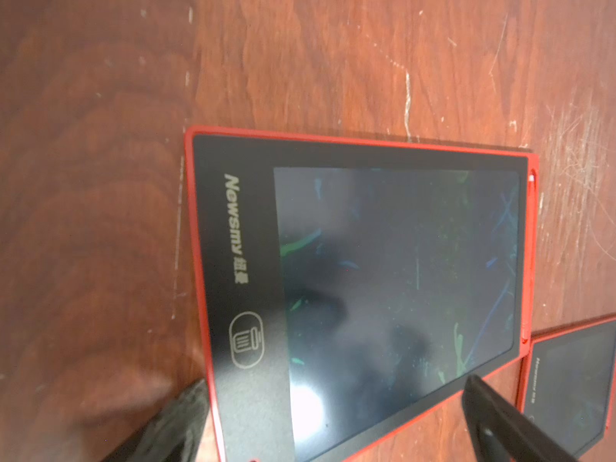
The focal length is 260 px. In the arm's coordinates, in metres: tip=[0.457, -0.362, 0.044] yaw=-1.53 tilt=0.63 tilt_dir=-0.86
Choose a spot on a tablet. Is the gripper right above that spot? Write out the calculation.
Tablet: pixel (362, 247)
Spot straight below the gripper: (317, 360)
Error right in the image ≈ 0.023 m
Error up in the image ≈ 0.044 m
Image right, in the arm's axes = (cos(yaw), sin(yaw)) = (cos(-1.53), sin(-1.53)) = (0.041, -0.999)
Image up, in the arm's axes = (-sin(yaw), cos(yaw)) = (0.999, 0.041)
Move = error right × image right + error up × image up = 0.023 × (0.041, -0.999) + 0.044 × (0.999, 0.041) = (0.045, -0.021) m
Target = tip + move = (0.457, -0.362) + (0.045, -0.021) = (0.502, -0.383) m
Length of the move = √(0.045² + (-0.021)²) = 0.050 m
Lined up (within 0.02 m)? 0.050 ≥ 0.02, so no
